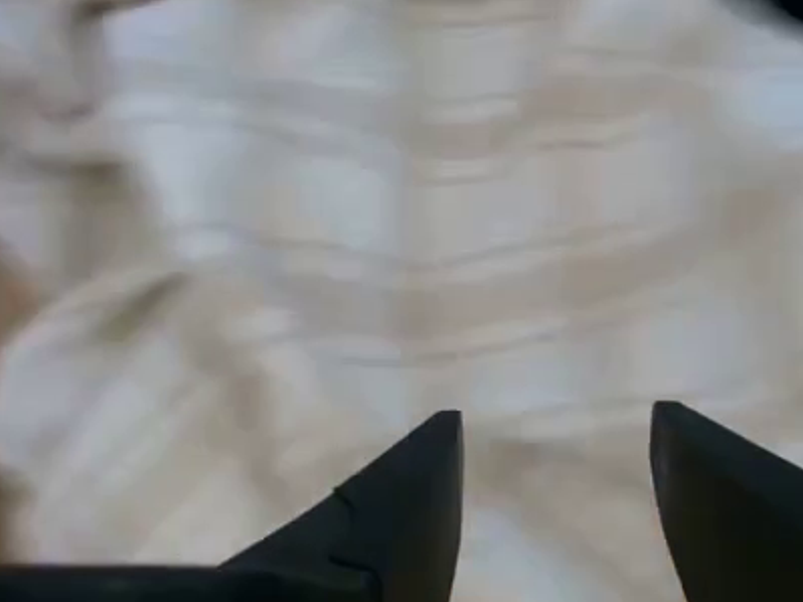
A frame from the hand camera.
(1) How far off is the checked towel at (510, 262) from whoever took this picture in millimetres? A rough figure will do.
Solution: 281 mm
(2) Sighting down the gripper, is the checked towel at (510, 262) within 31 mm of that line? Reply YES or NO.
Solution: YES
